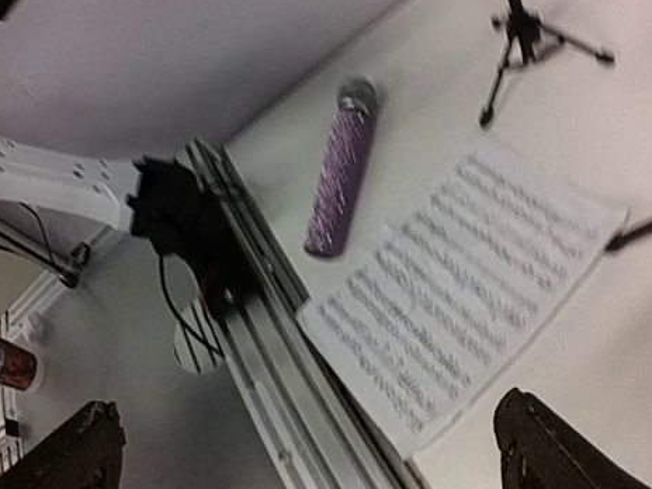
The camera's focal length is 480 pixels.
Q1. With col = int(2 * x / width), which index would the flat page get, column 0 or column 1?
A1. column 1

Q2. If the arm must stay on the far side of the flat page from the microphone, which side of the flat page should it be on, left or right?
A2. right

